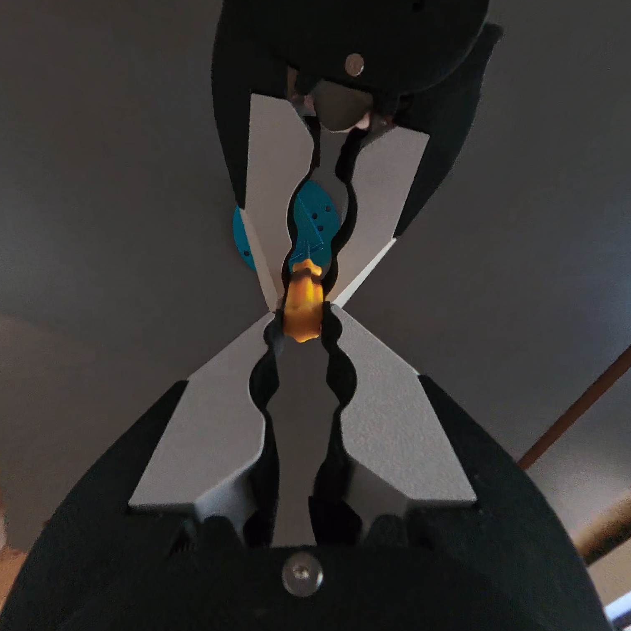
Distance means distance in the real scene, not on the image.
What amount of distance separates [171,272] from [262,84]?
0.187 metres

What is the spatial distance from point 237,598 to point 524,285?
12.88 inches

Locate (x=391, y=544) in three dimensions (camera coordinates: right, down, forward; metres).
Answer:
(0.013, 0.039, 0.054)

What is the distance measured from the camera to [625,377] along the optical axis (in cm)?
35.5

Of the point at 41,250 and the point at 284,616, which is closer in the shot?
the point at 284,616

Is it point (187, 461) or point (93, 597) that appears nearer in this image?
point (93, 597)

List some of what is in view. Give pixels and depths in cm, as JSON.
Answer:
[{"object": "blue plate", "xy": [316, 214], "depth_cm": 26.0}, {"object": "screwdriver handle", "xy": [302, 308], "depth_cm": 13.2}]

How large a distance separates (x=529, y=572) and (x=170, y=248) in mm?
277

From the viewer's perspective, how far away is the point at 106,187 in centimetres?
24.4

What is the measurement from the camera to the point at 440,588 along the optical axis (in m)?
0.046

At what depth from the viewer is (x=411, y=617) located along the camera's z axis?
4.3 centimetres

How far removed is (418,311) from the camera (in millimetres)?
305

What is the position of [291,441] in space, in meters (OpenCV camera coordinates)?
(-0.027, 0.144, 0.368)

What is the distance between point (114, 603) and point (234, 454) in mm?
31

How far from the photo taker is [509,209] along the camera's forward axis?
27.0cm

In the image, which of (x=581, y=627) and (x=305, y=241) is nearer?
(x=581, y=627)

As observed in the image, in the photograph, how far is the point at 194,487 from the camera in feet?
0.207

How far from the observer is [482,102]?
237 mm
